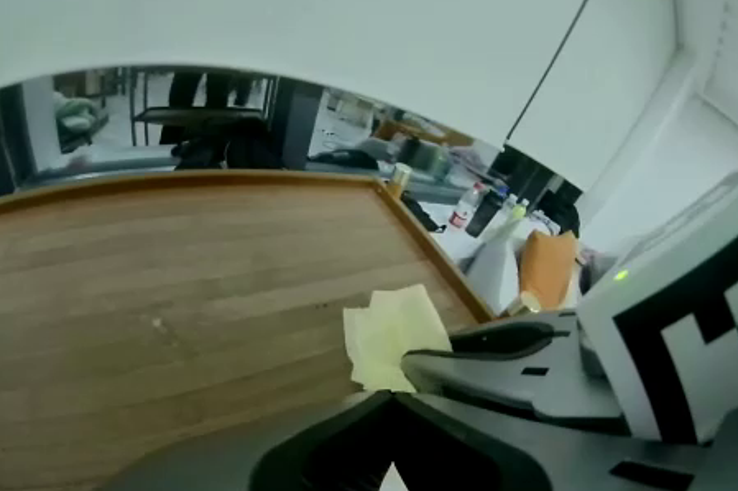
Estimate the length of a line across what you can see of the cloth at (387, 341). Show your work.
Actual size ~ 7.1 cm
Endpoints: (345, 349), (447, 332)
Apparent size = sqrt((447 - 345)**2 + (349 - 332)**2) = 103 px
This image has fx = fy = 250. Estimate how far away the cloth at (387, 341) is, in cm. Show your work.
Depth = focal length * actual size / apparent size = 250 * 7.1 / 103 = 17.2 cm
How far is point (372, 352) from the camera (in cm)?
16.1
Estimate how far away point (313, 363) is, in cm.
15.3
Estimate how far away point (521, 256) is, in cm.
85.2
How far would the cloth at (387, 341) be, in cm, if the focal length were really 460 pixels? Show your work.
Depth = focal length * actual size / apparent size = 460 * 7.1 / 103 = 31.7 cm
